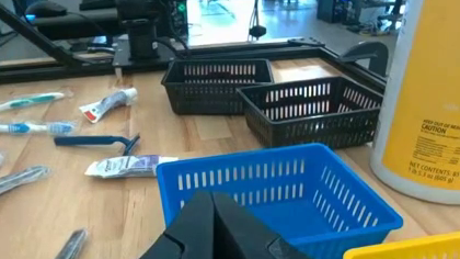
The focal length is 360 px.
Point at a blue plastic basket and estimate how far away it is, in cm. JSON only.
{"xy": [295, 184], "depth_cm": 32.7}
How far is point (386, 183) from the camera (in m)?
0.351
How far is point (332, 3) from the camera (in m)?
4.286
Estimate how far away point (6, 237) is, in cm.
31.8
